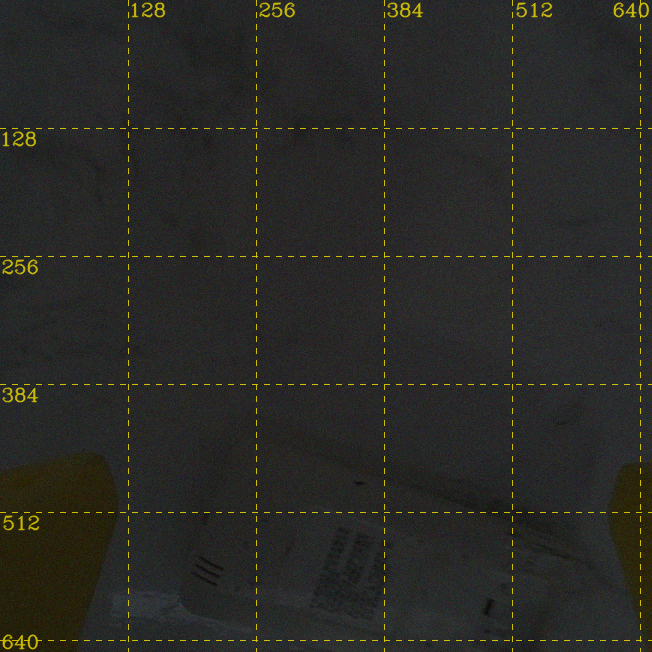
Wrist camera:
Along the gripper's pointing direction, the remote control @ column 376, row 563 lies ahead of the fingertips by 3.8cm.
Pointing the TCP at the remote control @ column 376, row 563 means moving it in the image down.
